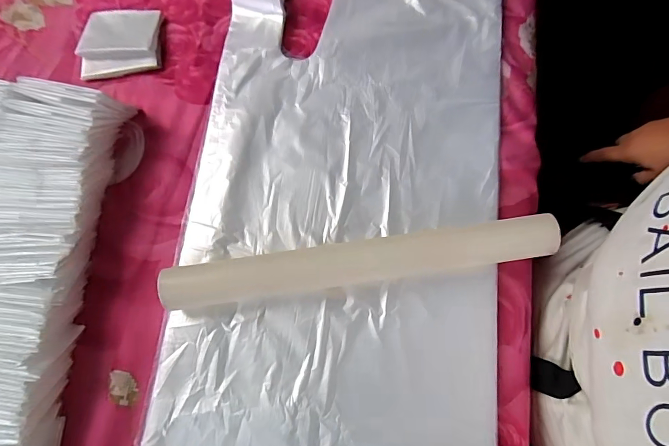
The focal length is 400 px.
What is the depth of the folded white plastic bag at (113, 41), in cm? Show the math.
Edge pixels: (75, 50), (160, 50)
Physical size ≈ 9.7 cm
Size in the image = 160 - 75 = 85 px
Distance from the camera = focal length × physical size / size in the image = 400 × 9.7 / 85 = 45.6 cm
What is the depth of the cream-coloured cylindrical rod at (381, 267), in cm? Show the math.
Edge pixels: (157, 293), (559, 234)
Physical size ≈ 37.9 cm
Size in the image = √((559 - 157)² + (293 - 234)²) = 406 px
Distance from the camera = focal length × physical size / size in the image = 400 × 37.9 / 406 = 37.3 cm
